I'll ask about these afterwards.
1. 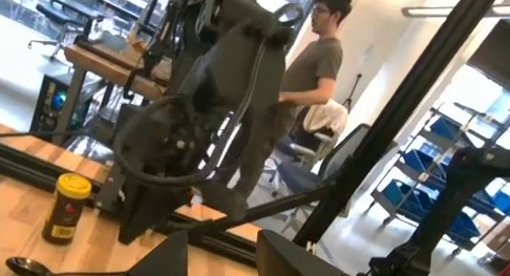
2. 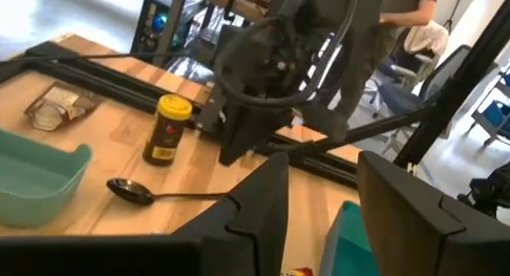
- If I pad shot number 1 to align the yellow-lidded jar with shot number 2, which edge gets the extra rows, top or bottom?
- Bottom.
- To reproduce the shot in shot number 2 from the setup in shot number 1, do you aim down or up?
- Down.
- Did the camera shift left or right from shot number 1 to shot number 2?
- Left.
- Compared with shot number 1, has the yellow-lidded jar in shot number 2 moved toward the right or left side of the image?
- Right.
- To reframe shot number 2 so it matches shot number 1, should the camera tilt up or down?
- Up.
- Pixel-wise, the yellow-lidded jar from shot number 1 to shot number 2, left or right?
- Right.
